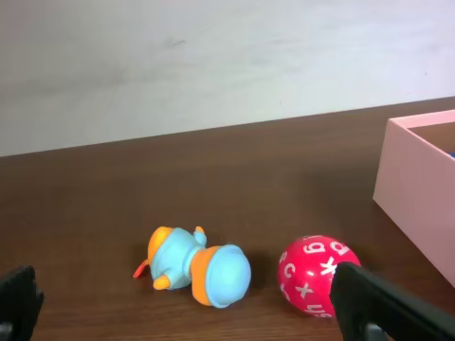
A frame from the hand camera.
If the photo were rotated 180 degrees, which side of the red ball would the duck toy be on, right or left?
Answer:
right
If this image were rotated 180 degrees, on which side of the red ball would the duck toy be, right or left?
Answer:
right
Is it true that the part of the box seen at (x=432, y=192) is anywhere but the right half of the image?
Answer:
no
